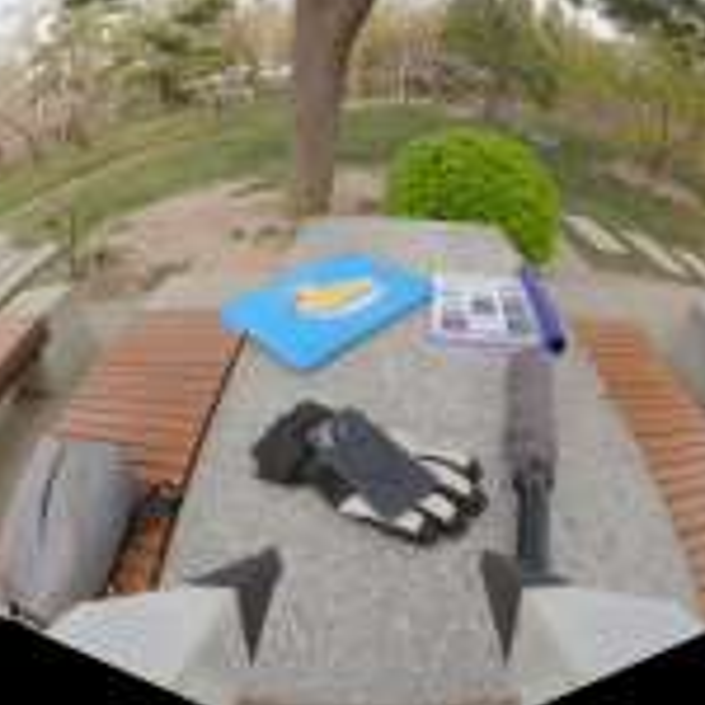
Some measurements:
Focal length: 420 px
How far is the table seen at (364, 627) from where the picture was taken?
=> From the lens, the table seen at (364, 627) is about 31 centimeters away.
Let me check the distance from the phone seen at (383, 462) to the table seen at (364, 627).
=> The estimated distance from the table seen at (364, 627) to the phone seen at (383, 462) is 18 centimeters.
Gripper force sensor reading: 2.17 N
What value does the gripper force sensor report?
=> The gripper force sensor reports 2.17 N.
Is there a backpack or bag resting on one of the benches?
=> Yes, a grey bag is resting on the bench on the left.
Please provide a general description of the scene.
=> The scene shows an outdoor stone table flanked by wooden-slatted benches in a park with grass, trees and a rounded green bush. Several personal items lie on the table, including a blue item with a duck picture, a printed booklet or sheet, a folded umbrella, and a phone on top of gloves. A grey bag sits on the bench to the left, and the two jaws of a gripper are visible at the bottom.
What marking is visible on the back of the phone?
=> The back of the phone bears a ring-shaped marking with a short line beneath it.
